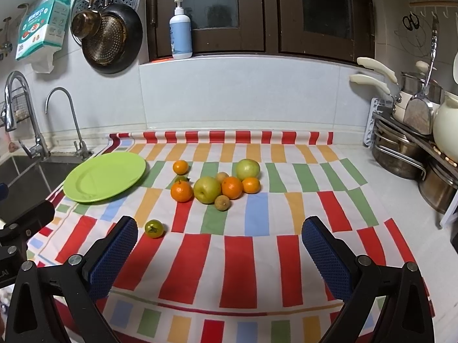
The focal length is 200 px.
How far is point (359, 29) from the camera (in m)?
0.443
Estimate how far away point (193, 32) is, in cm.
52.5
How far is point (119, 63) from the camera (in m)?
0.491
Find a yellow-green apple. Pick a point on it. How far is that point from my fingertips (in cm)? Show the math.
Where the fingertips would meet: at (221, 213), depth ≈ 12.9 cm
Yellow-green apple: at (207, 190), depth ≈ 34.1 cm
Forward = object depth - fingertip depth = 34.1 - 12.9 = 21.2 cm
Right of the fingertips ≈ -2.2 cm
Down from the fingertips ≈ 1.9 cm
Straight-line distance = √(forward² + right² + down²) = √(21.2² + (-2.2)² + 1.9²) = 21.4 cm
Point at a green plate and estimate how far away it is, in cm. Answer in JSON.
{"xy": [87, 190], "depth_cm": 38.3}
